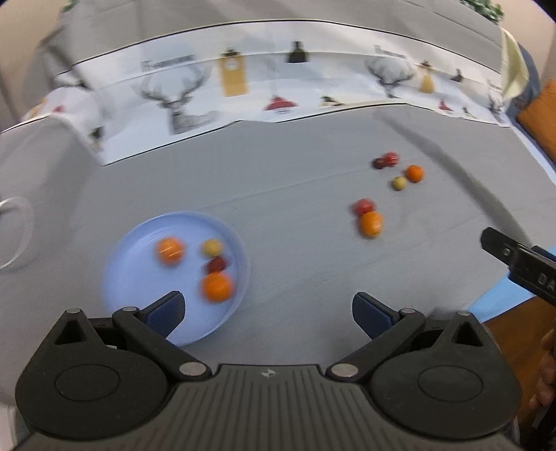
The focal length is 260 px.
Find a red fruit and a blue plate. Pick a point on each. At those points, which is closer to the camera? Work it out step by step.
Red fruit: pixel (364, 205), depth ≈ 38.4 cm
Blue plate: pixel (136, 279), depth ≈ 31.3 cm
Compare the depths: 31.3 < 38.4
Closer: blue plate
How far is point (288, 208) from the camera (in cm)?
40.2
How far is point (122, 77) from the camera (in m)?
0.449
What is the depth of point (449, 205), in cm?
41.2
